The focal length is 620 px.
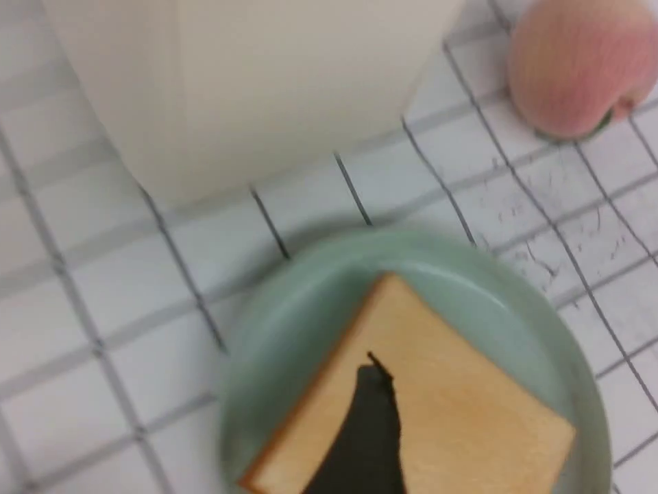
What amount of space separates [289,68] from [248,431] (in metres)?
0.165

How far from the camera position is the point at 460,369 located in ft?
0.921

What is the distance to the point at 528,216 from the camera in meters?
0.365

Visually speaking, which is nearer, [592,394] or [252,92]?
[252,92]

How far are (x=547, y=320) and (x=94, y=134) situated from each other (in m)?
0.258

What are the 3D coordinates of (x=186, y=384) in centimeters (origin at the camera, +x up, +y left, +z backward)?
(-6.5, 6.7, -29.1)

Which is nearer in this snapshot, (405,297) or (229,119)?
(229,119)

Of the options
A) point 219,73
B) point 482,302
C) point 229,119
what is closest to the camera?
point 219,73

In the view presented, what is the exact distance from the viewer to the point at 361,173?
0.348m

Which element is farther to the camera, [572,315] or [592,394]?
[572,315]

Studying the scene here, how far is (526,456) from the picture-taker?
0.898 feet

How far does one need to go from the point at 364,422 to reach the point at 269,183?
0.250 m

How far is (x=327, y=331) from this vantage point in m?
0.308

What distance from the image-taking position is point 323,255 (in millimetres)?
308

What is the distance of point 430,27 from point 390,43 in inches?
0.60

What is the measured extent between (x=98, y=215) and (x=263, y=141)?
0.377 feet

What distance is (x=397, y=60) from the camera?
0.739 feet

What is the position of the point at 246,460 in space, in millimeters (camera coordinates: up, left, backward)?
(-95, 37, -277)

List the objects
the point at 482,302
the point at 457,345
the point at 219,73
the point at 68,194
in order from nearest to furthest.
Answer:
the point at 219,73 → the point at 457,345 → the point at 68,194 → the point at 482,302

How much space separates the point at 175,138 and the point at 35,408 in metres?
0.141

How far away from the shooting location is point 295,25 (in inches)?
7.11

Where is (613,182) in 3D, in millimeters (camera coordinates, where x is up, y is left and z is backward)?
(40, -178, -389)

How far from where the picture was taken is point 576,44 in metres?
0.323
